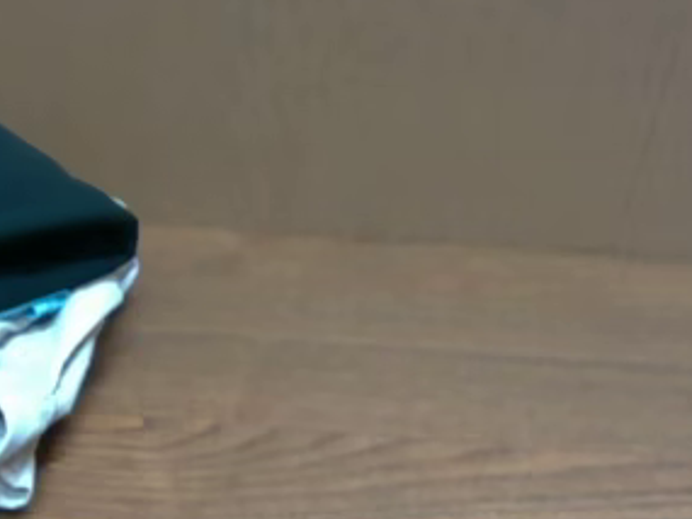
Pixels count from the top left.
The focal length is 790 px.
estimated depth of point (634, 226)	0.62 m
point (256, 510) depth value	0.34 m
point (149, 432) depth (from camera)	0.38 m
point (146, 331) depth	0.47 m
